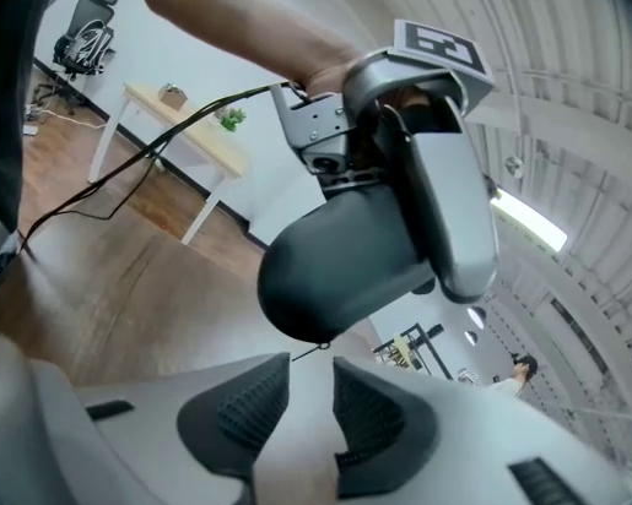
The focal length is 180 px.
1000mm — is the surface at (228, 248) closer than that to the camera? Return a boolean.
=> False
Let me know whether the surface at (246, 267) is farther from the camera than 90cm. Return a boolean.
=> True
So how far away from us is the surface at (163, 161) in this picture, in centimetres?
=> 175.5cm
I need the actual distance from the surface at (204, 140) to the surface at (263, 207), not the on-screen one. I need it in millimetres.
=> 1422mm
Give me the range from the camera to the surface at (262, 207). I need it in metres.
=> 2.424m
